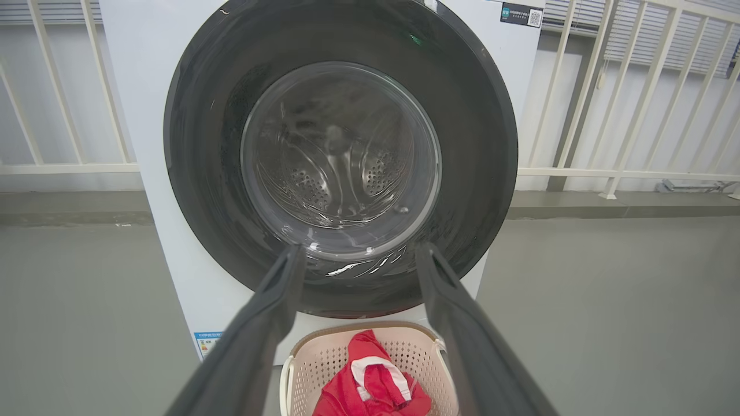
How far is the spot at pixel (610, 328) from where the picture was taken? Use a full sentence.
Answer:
The spot at pixel (610, 328) lies at roughly 88.6 centimetres from the camera.
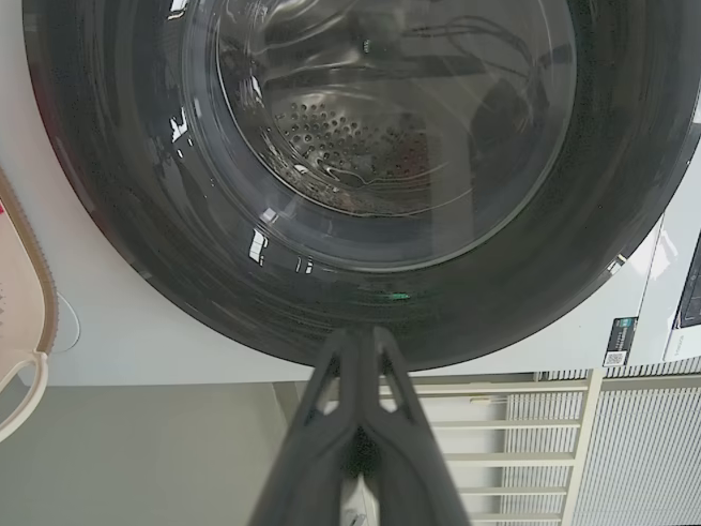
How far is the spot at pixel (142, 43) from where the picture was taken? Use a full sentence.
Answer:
The spot at pixel (142, 43) lies at roughly 38.7 centimetres from the camera.
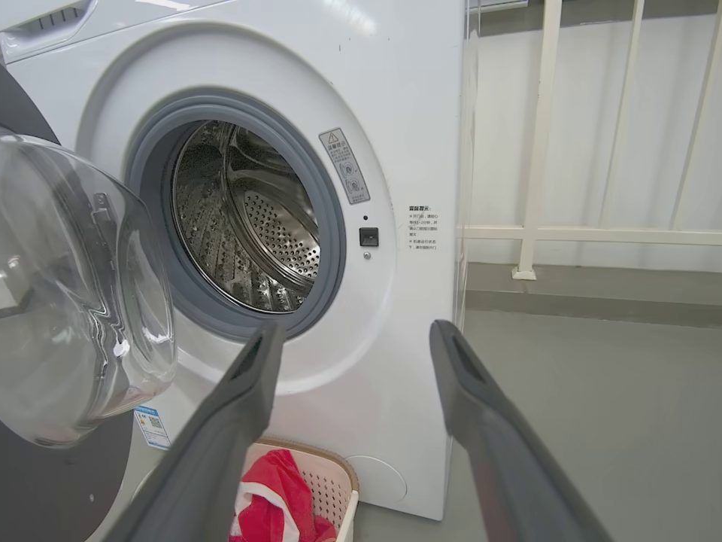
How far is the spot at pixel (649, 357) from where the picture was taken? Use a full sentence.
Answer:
The spot at pixel (649, 357) lies at roughly 93.0 centimetres from the camera.
